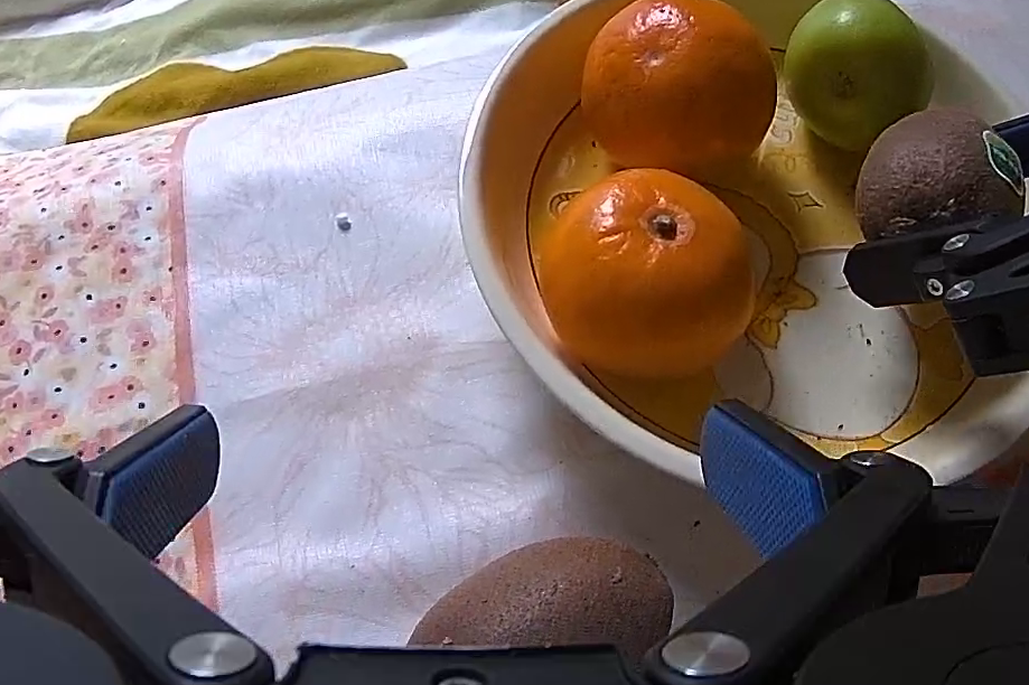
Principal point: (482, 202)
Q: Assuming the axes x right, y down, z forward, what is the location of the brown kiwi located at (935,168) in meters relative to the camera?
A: (0.127, -0.015, 0.197)
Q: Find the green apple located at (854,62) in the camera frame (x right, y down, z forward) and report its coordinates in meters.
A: (0.124, -0.051, 0.239)
